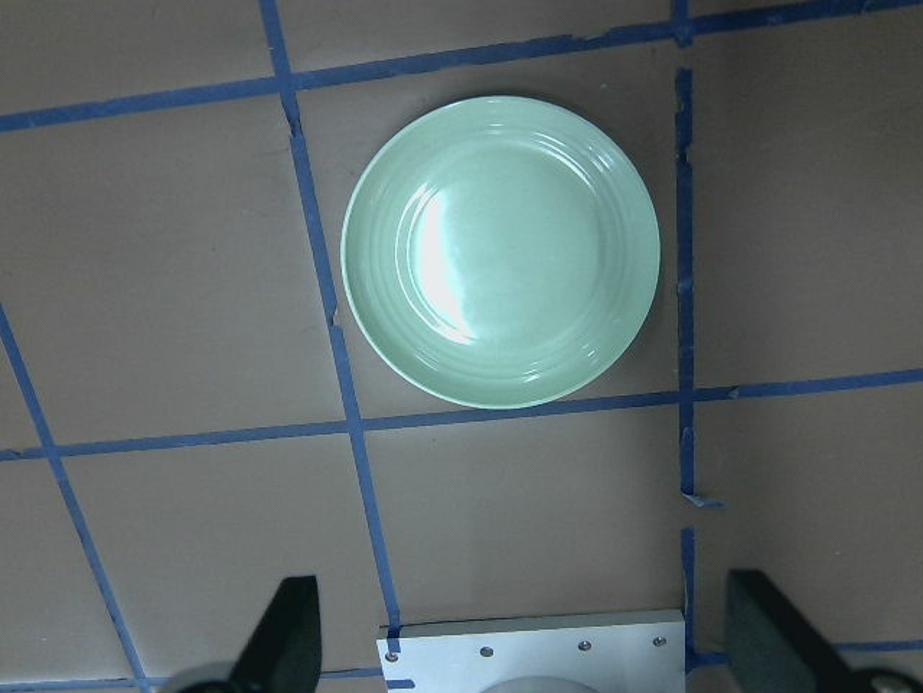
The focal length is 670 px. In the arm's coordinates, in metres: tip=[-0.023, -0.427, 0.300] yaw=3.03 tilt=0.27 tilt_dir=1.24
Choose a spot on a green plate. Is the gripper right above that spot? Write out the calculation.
Green plate: at (502, 250)
Spot straight below the gripper: (510, 271)
Gap right in the picture ≈ -0.007 m
Gap up in the picture ≈ 0.014 m
Picture right, in the arm's axes = (cos(yaw), sin(yaw)) = (cos(3.03), sin(3.03)) = (-0.994, 0.111)
Picture up, in the arm's axes = (-sin(yaw), cos(yaw)) = (-0.111, -0.994)
Move = gap right × picture right + gap up × picture up = -0.007 × (-0.994, 0.111) + 0.014 × (-0.111, -0.994) = (0.005, -0.015) m
Target = tip + move = (-0.023, -0.427) + (0.005, -0.015) = (-0.018, -0.442) m
Length of the move = √(0.005² + (-0.015)²) = 0.016 m
Lined up (within 0.02 m)? 0.016 < 0.02, so yes
